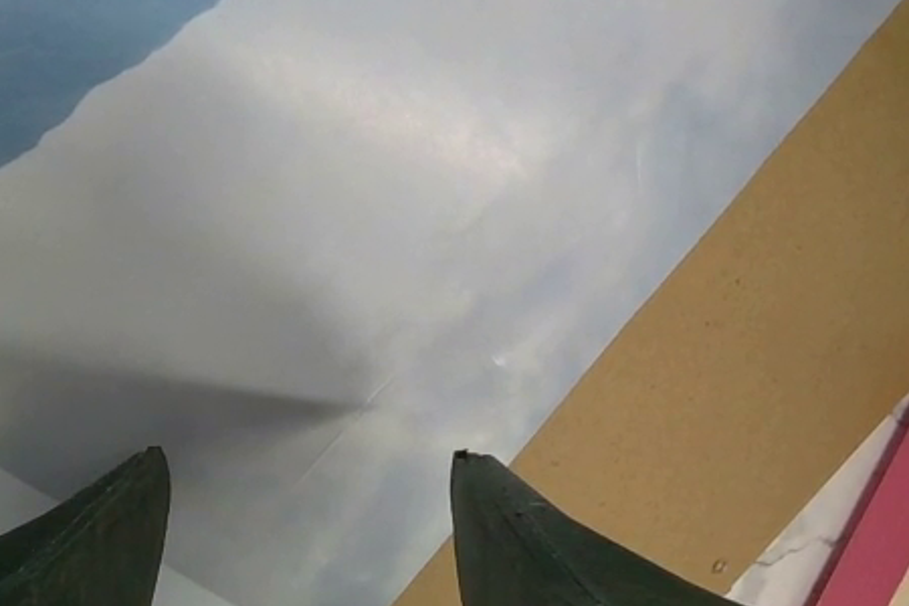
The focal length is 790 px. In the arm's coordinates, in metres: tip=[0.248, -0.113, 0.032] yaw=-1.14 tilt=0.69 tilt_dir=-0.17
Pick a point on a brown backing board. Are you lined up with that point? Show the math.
Brown backing board: pixel (839, 273)
Going straight down, the gripper lands at: (282, 441)
Error right in the picture ≈ 0.165 m
Error up in the picture ≈ 0.022 m
Picture right, in the arm's axes = (cos(yaw), sin(yaw)) = (cos(-1.14), sin(-1.14)) = (0.418, -0.909)
Picture up, in the arm's axes = (-sin(yaw), cos(yaw)) = (0.909, 0.418)
Move = error right × picture right + error up × picture up = 0.165 × (0.418, -0.909) + 0.022 × (0.909, 0.418) = (0.089, -0.141) m
Goal = tip + move = (0.248, -0.113) + (0.089, -0.141) = (0.337, -0.254) m
Length of the move = √(0.089² + (-0.141)²) = 0.167 m
Lined up (within 0.02 m)? 0.167 ≥ 0.02, so no
